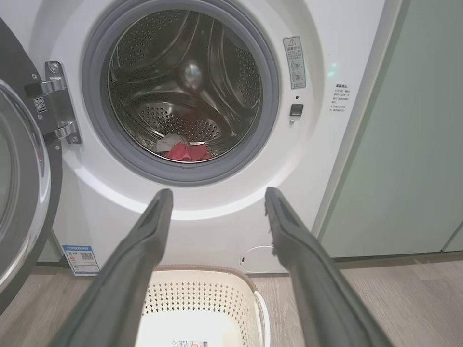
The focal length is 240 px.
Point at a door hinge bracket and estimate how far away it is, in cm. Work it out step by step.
Location: (49, 90)
Endpoints: (36, 109), (71, 100)
Size in the image = √((71 − 36)² + (109 − 100)²) = 36 px
True size ≈ 5.8 cm
Distance from the camera = focal length × true size ÷ size in the image = 240 × 5.8 ÷ 36 = 38.7 cm
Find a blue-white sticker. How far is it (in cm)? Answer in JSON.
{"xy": [79, 253], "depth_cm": 57.1}
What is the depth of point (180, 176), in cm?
49.3
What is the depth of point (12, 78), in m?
0.286
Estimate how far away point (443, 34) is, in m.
0.366
